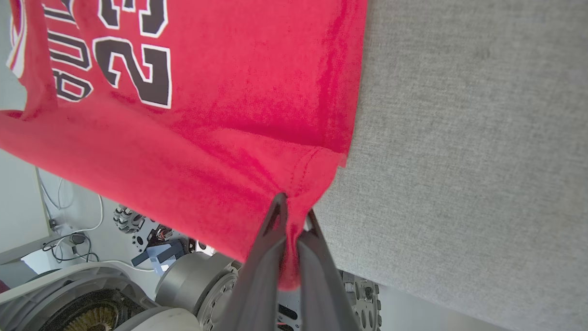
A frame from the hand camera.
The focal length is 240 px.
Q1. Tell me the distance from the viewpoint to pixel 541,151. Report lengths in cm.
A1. 10.6 cm from the camera.

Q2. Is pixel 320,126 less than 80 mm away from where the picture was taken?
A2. No

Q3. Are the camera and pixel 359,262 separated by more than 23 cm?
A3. No

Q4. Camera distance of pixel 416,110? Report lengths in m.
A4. About 0.117 m.

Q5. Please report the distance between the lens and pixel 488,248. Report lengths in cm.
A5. That's 12.2 cm.

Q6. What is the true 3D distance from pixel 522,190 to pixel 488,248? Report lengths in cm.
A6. Best guess: 3.4 cm.

